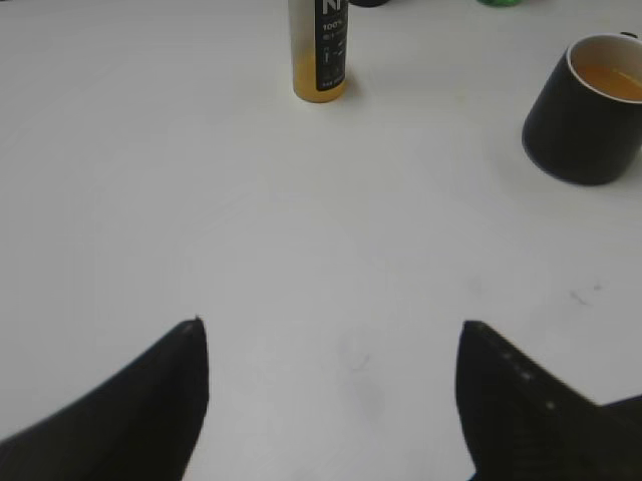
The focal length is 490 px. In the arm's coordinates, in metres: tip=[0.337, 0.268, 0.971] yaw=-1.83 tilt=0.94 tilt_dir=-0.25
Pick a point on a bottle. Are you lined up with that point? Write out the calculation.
Bottle: pixel (324, 75)
Where the gripper would land if lowered vertically: (331, 468)
Gap right in the image ≈ -0.006 m
Gap up in the image ≈ 0.297 m
Image right, in the arm's axes = (cos(yaw), sin(yaw)) = (cos(-1.83), sin(-1.83)) = (-0.256, -0.967)
Image up, in the arm's axes = (-sin(yaw), cos(yaw)) = (0.967, -0.256)
Move = gap right × image right + gap up × image up = -0.006 × (-0.256, -0.967) + 0.297 × (0.967, -0.256) = (0.289, -0.070) m
Target = tip + move = (0.337, 0.268) + (0.289, -0.070) = (0.626, 0.198) m
Length of the move = √(0.289² + (-0.070)²) = 0.297 m
Lined up (within 0.02 m)? 0.297 ≥ 0.02, so no
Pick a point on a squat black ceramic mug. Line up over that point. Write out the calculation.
Squat black ceramic mug: pixel (583, 127)
Where the gripper would land if lowered vertically: (331, 468)
Gap right in the image ≈ 0.175 m
Gap up in the image ≈ 0.211 m
Image right, in the arm's axes = (cos(yaw), sin(yaw)) = (cos(-1.83), sin(-1.83)) = (-0.256, -0.967)
Image up, in the arm's axes = (-sin(yaw), cos(yaw)) = (0.967, -0.256)
Move = gap right × image right + gap up × image up = 0.175 × (-0.256, -0.967) + 0.211 × (0.967, -0.256) = (0.159, -0.223) m
Target = tip + move = (0.337, 0.268) + (0.159, -0.223) = (0.496, 0.045) m
Length of the move = √(0.159² + (-0.223)²) = 0.274 m
Lined up before the move (within 0.02 m)? 0.274 ≥ 0.02, so no
